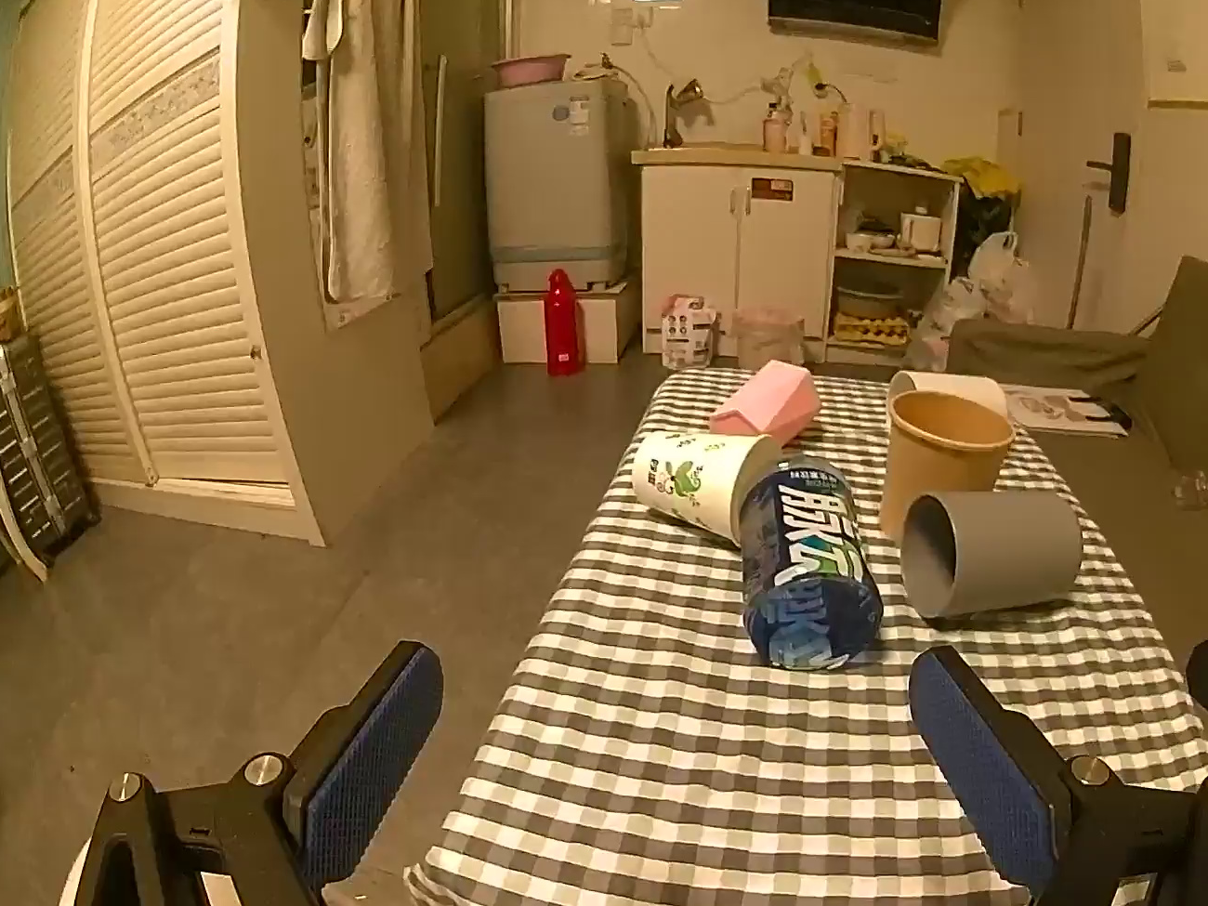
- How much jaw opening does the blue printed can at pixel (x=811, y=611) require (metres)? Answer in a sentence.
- To fit around the blue printed can at pixel (x=811, y=611), the fingers should spread 0.058m.
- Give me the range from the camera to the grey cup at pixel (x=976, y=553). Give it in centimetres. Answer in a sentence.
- From the lens, the grey cup at pixel (x=976, y=553) is about 26.4cm away.
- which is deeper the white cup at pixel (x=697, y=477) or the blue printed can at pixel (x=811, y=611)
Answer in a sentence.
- From the camera's viewpoint, the farther of the white cup at pixel (x=697, y=477) and the blue printed can at pixel (x=811, y=611) is the white cup.
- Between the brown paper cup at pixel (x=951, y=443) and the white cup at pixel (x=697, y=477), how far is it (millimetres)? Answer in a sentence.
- Taking depth into account, the white cup at pixel (x=697, y=477) and the brown paper cup at pixel (x=951, y=443) are 152mm apart.
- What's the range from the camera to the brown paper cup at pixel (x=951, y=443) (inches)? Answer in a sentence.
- Measured from the camera, the brown paper cup at pixel (x=951, y=443) is 11.9in away.
